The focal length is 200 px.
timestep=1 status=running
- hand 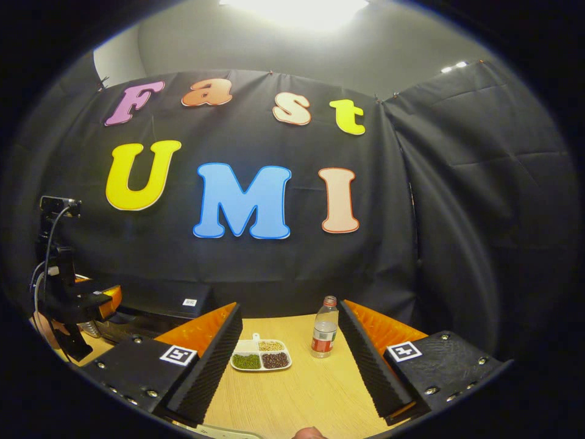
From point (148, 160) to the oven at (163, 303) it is 57.5 cm.
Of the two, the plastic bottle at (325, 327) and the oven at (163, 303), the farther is the plastic bottle.
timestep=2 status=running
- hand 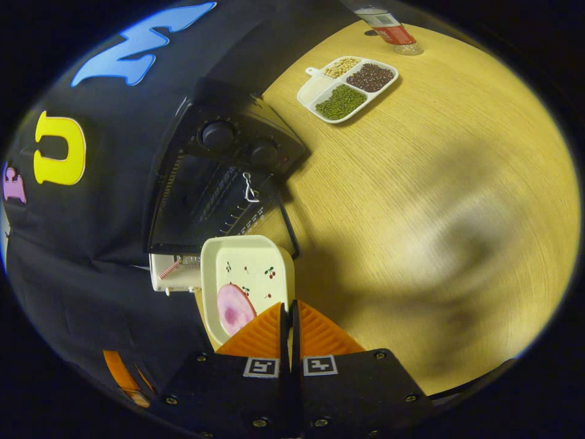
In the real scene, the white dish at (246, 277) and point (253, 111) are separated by 22.4 cm, point to point.
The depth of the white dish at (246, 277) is 19.0 cm.
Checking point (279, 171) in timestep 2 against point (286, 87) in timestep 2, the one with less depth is point (279, 171) in timestep 2.
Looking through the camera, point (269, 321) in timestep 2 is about 10.9 cm away.
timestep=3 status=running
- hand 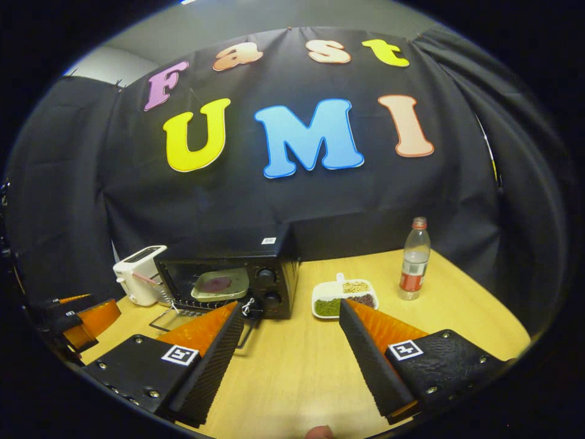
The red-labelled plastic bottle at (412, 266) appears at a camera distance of 35.5 cm.
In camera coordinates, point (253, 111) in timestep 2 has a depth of 20.9 cm.
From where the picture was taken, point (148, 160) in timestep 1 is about 55.2 cm away.
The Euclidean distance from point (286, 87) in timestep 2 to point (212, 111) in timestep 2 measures 28.8 cm.
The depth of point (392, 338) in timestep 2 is 15.5 cm.
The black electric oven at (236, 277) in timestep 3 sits 47.1 cm from the camera.
